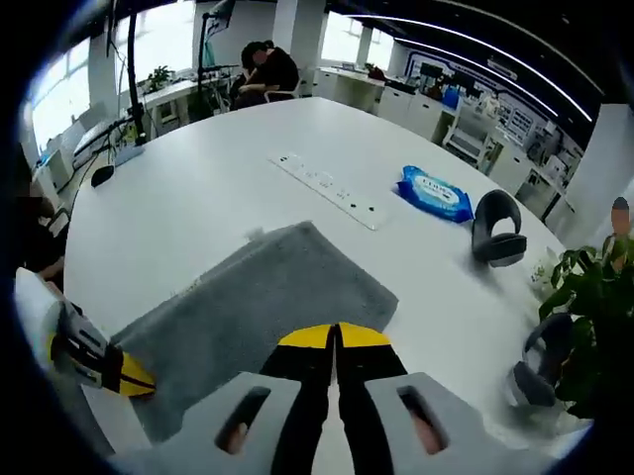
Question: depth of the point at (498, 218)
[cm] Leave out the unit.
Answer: 35

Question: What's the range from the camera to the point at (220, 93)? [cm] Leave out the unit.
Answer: 169

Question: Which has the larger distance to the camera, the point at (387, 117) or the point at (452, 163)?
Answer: point at (387, 117)

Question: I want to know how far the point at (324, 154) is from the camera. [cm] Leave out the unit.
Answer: 49

